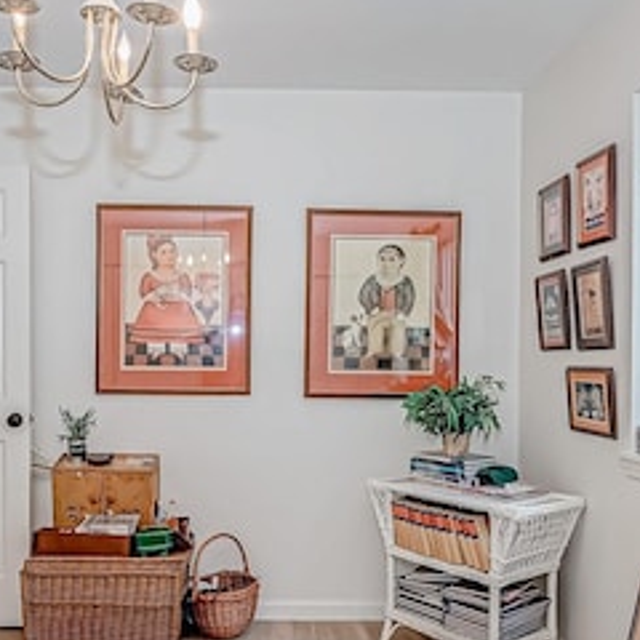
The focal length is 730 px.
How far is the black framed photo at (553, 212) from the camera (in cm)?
300.6
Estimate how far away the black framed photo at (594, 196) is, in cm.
263.1
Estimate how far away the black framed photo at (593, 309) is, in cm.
265.6
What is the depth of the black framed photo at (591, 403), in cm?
265.0
